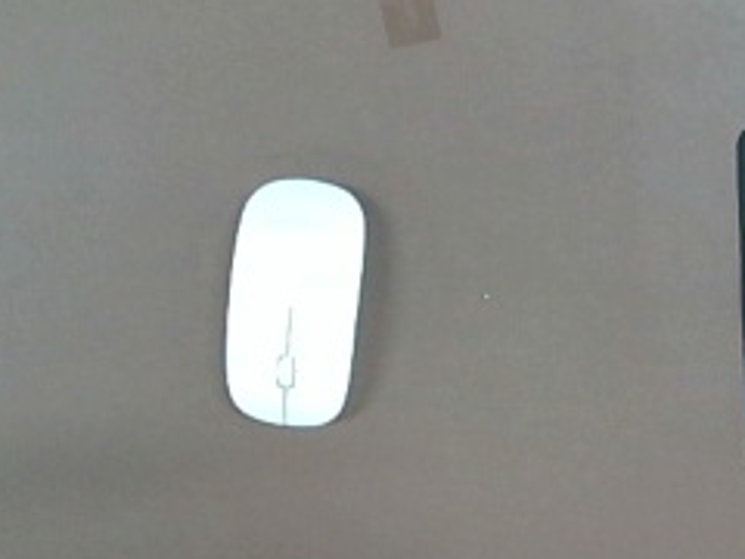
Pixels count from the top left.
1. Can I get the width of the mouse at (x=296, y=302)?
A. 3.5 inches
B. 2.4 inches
B
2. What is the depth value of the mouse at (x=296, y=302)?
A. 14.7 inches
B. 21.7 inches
B
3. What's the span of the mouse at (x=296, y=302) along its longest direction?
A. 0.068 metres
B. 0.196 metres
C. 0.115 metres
C
